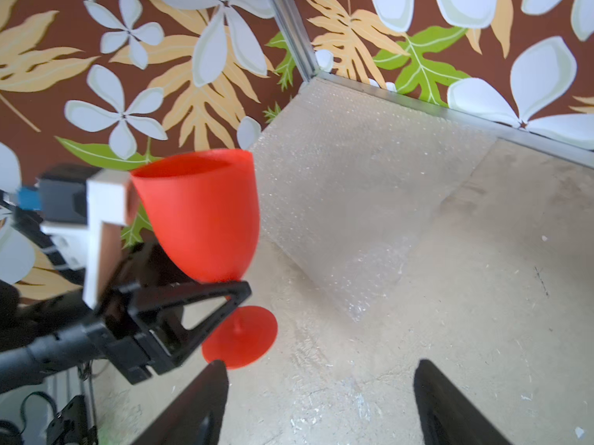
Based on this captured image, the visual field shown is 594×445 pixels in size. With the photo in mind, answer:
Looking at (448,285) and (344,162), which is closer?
(448,285)

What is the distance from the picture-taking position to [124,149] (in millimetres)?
527

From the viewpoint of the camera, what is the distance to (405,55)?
41.9cm

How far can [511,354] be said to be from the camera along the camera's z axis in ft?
0.772

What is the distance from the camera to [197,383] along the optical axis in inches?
3.22

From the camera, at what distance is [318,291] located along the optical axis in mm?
362

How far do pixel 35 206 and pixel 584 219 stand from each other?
0.483 meters

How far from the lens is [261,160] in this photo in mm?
552

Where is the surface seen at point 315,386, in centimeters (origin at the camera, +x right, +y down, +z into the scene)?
(2.3, 18.2, 30.8)

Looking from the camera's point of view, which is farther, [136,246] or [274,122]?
[274,122]

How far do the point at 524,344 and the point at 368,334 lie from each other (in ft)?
0.501

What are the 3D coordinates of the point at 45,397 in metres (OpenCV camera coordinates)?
(-0.426, 0.280, 0.483)

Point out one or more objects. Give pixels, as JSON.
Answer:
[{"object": "red wine glass", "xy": [205, 219]}]

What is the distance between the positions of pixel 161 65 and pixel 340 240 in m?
0.437

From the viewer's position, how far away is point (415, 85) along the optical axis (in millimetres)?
447

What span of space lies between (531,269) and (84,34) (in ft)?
2.192

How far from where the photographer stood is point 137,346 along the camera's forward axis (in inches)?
7.64

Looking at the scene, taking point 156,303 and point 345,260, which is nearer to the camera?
point 156,303
